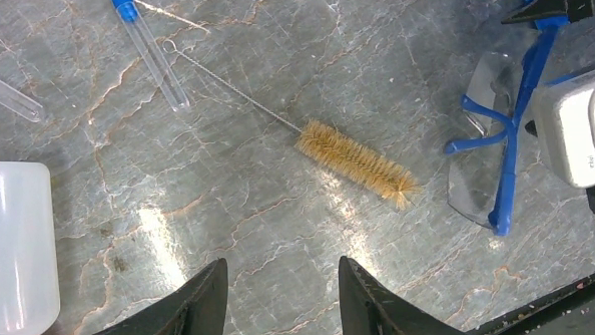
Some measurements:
Nudge the white bottle at <8, 255> a little leftward in the picture: are the tan-bristled tube brush at <323, 142> and the white bottle at <8, 255> then further apart or closer together?
Answer: Further apart.
If you pan a magnifier upward starting at the photo's bottom edge, which of the tan-bristled tube brush at <323, 142> or the white bottle at <8, 255> does it pass over first?
Answer: The white bottle.
As the camera sees it, on which side, right or left, is the white bottle at <8, 255> free to be touched without a sideways swipe also catching the tan-bristled tube brush at <323, 142>?
Answer: Left.
